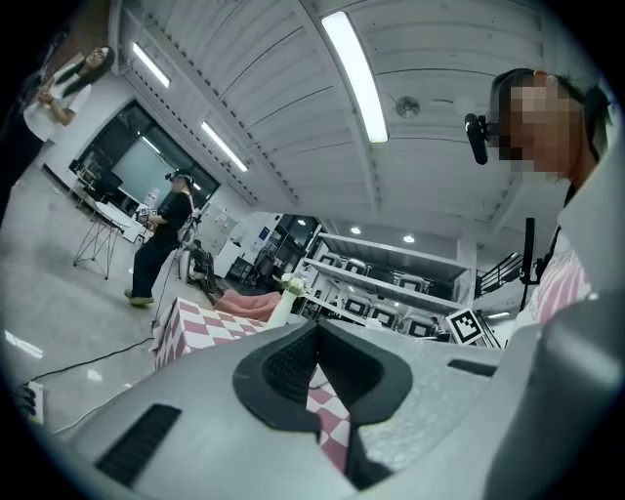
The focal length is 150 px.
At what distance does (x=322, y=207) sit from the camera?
3355 millimetres

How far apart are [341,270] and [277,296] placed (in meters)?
0.907

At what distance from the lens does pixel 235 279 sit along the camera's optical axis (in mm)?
4430

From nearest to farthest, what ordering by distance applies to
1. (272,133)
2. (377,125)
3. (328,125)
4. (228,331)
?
(228,331)
(377,125)
(328,125)
(272,133)

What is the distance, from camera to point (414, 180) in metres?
1.776

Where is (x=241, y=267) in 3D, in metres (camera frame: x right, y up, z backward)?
(-2.385, -0.609, -4.524)

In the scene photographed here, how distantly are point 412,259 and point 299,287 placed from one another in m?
1.495

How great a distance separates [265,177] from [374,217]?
2.706m

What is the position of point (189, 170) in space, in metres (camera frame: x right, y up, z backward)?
(-3.510, 2.209, -3.130)

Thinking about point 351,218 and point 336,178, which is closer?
point 336,178

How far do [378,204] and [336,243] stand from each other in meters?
1.136

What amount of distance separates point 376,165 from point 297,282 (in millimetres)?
2046

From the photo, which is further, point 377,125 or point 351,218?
point 351,218

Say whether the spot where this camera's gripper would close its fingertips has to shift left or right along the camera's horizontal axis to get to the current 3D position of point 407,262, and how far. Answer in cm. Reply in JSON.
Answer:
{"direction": "right", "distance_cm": 118.2}

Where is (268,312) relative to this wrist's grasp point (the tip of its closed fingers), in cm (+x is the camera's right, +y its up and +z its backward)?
(-49.3, -62.2, -132.3)

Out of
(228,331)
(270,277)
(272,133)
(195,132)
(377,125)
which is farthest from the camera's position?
(270,277)

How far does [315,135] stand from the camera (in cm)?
184.4

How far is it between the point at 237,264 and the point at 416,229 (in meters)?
4.795

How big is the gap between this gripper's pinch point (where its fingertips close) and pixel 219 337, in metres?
0.512

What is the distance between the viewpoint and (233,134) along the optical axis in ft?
6.792

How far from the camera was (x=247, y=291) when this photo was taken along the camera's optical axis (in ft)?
13.869

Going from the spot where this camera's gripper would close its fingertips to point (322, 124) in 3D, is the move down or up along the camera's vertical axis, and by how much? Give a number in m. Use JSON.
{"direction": "up", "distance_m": 1.735}

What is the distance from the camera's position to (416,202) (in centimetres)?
209.5

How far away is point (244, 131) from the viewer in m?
2.156

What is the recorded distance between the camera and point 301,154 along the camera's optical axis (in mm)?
2309

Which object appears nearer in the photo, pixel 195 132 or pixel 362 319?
pixel 362 319

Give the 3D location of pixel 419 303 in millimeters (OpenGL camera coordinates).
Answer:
(1215, -635, -1442)
